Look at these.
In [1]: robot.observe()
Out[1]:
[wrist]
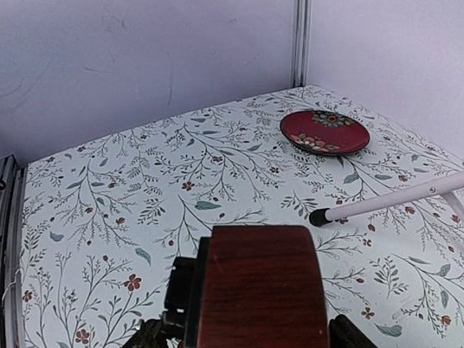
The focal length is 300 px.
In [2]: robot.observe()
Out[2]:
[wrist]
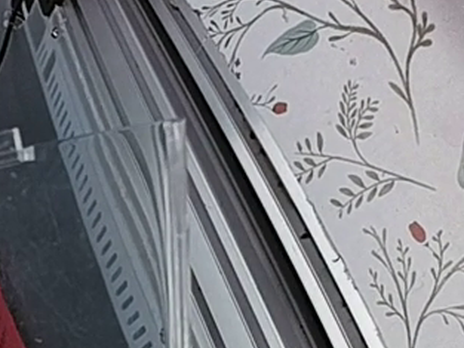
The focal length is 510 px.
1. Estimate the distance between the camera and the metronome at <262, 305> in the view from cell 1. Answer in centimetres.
approximately 5.2 cm
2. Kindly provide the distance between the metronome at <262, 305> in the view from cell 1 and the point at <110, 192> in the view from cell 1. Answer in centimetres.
approximately 38.8 cm
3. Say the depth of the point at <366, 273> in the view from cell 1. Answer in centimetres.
approximately 27.2 cm
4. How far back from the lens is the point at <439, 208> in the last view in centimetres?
approximately 17.7 cm
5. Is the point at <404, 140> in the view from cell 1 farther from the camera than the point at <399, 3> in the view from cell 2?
yep
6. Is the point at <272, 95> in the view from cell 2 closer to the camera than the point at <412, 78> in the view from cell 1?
yep
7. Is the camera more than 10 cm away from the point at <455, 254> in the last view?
yep
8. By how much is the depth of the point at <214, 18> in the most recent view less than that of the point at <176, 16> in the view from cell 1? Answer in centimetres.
27.7 cm
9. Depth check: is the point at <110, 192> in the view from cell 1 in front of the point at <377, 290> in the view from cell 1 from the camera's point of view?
nope
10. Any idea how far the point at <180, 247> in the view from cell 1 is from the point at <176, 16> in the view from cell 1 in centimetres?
approximately 47.2 cm
